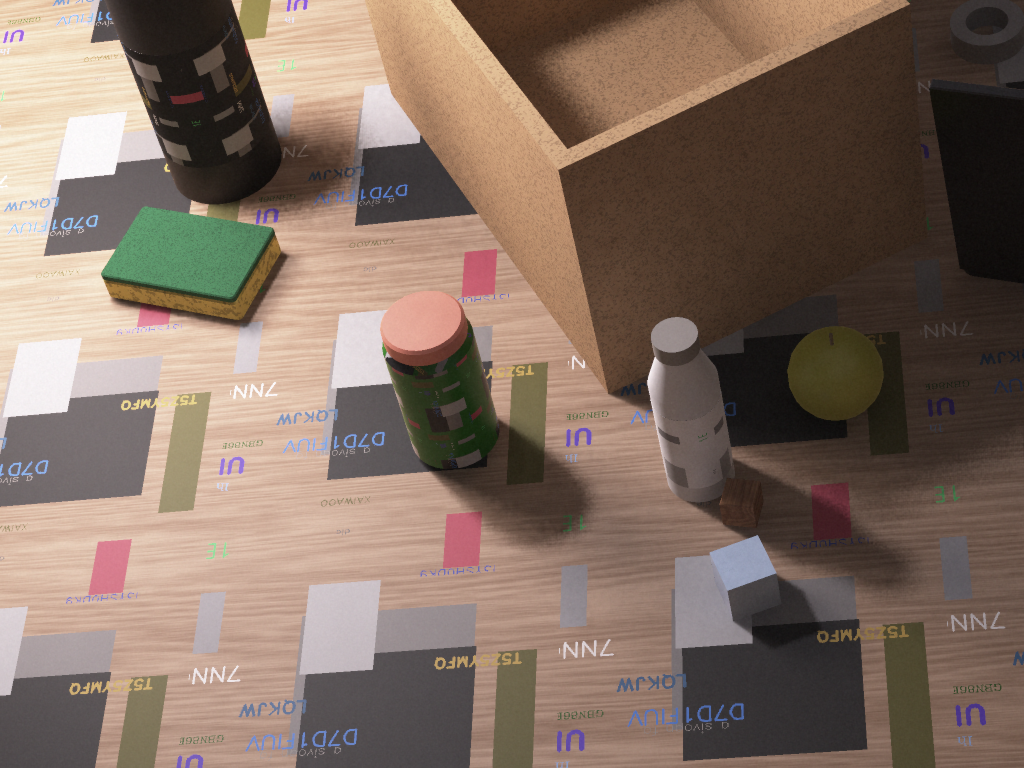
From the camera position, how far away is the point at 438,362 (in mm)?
1673

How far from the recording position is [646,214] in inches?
65.91

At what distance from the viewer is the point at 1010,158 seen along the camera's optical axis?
1643 mm

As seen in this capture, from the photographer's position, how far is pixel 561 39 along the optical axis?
2.024 meters

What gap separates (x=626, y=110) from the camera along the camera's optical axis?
1.957 meters

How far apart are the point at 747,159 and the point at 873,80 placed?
100 mm

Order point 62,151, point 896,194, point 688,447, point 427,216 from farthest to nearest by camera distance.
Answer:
point 62,151 → point 427,216 → point 896,194 → point 688,447

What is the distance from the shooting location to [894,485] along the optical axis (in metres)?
1.678

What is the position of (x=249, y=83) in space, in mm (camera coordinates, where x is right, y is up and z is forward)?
(-198, 227, 1920)

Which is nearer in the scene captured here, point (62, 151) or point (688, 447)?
point (688, 447)

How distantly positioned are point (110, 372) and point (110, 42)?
37.8 centimetres

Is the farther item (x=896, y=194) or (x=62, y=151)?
(x=62, y=151)

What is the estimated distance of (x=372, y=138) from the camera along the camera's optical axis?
1.991 metres

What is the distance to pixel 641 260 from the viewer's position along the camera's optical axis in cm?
170.1

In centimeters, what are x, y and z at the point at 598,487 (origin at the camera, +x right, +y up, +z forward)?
(5.9, -7.0, 172.1)

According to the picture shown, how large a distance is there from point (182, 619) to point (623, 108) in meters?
0.543

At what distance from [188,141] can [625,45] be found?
35.5 centimetres
